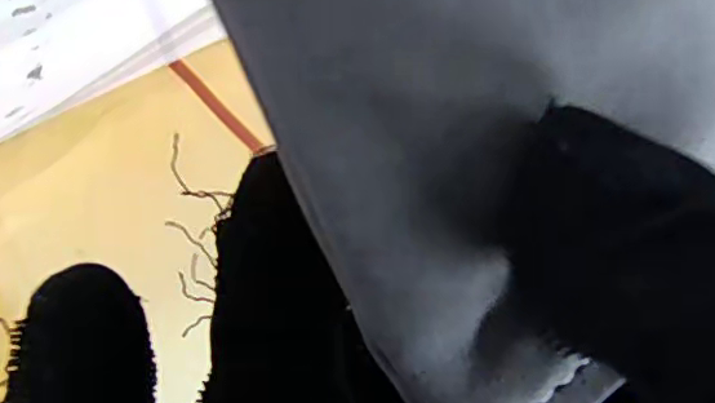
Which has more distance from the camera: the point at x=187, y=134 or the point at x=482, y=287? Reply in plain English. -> The point at x=187, y=134, by depth.
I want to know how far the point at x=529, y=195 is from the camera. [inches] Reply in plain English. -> It's about 3.8 inches away.
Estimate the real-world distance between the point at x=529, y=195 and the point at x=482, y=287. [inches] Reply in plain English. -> Somewhere around 0.6 inches.
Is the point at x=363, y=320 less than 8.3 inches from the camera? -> Yep.
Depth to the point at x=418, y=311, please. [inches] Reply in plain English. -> Roughly 3.9 inches.
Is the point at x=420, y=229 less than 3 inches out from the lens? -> Nope.
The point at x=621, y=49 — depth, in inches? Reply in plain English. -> Depth: 4.4 inches.
